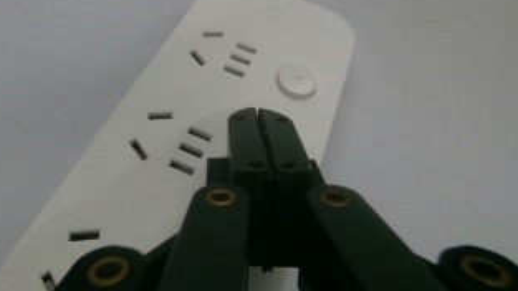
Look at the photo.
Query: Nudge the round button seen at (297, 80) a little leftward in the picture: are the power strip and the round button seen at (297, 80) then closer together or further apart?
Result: closer together
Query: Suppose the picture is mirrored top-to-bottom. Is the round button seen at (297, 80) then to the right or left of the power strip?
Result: right
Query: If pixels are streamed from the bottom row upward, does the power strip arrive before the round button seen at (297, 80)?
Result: yes
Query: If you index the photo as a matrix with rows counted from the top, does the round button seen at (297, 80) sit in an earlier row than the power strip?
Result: yes
